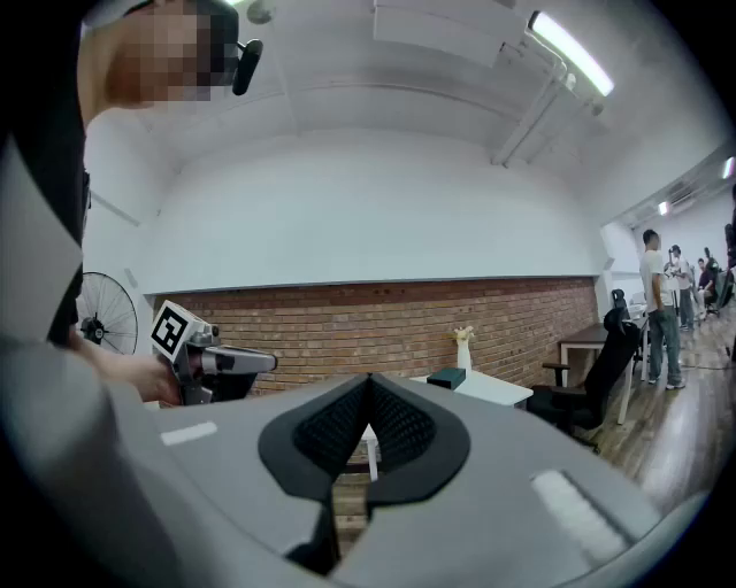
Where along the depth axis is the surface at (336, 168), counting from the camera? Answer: 51.5 inches.
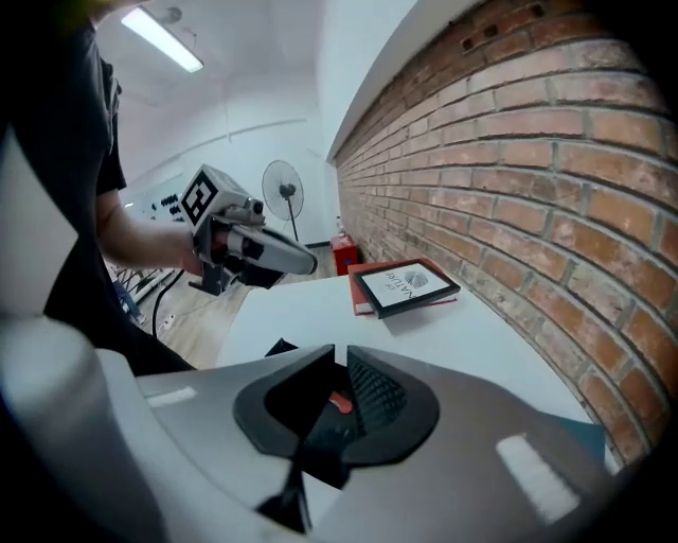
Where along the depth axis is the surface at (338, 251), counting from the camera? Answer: 50.7 inches.
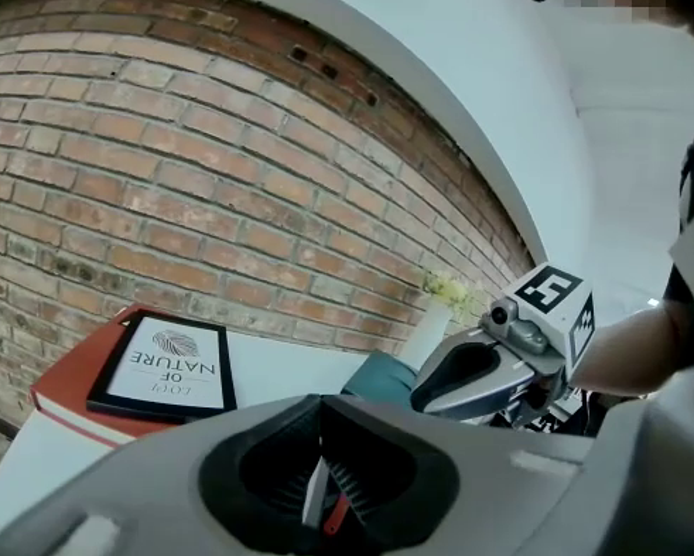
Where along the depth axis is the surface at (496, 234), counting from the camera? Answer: 33.3 inches.
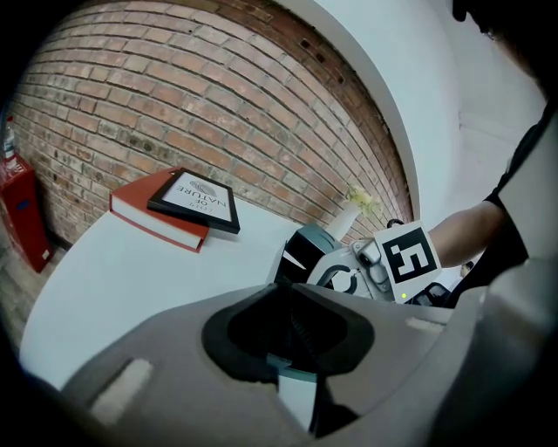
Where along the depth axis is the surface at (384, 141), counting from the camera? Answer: 21.9 inches.
